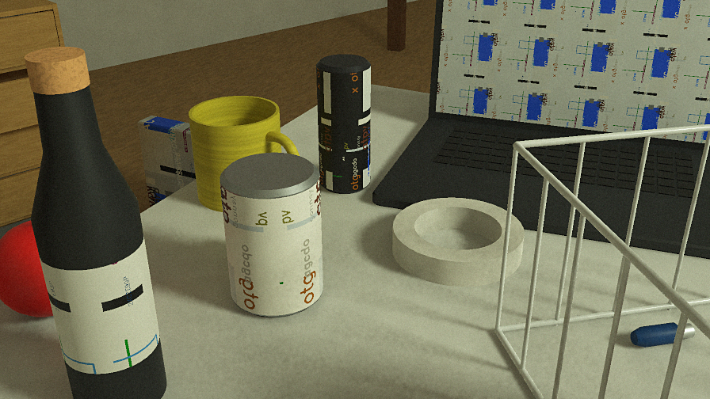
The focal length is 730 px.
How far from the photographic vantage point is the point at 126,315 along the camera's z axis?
1.434 ft

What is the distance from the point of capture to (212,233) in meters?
0.68

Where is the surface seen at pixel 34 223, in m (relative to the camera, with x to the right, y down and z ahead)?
(-0.180, 0.014, 0.411)

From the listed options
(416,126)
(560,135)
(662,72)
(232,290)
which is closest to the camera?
(232,290)

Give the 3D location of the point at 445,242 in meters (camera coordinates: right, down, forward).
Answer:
(0.082, 0.039, 0.662)

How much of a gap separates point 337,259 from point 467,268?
116 millimetres

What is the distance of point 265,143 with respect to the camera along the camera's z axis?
0.70 m

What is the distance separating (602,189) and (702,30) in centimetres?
21.3

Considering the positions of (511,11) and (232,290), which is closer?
(232,290)

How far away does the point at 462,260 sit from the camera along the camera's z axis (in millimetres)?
590

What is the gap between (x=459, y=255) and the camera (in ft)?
1.96

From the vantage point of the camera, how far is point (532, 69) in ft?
2.78

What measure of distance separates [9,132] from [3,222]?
0.811 feet

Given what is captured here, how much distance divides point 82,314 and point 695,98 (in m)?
0.67

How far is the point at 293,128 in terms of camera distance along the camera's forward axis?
0.91m

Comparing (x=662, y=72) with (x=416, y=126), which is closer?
(x=662, y=72)

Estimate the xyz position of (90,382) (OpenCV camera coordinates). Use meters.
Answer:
(-0.163, 0.113, 0.451)

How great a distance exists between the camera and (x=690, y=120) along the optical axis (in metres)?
0.81

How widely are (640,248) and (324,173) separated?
0.31 meters

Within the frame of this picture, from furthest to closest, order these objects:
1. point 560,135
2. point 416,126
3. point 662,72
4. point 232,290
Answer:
point 416,126 → point 560,135 → point 662,72 → point 232,290

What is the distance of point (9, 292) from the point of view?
0.53 m

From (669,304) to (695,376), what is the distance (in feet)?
0.26

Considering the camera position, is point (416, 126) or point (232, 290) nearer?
point (232, 290)
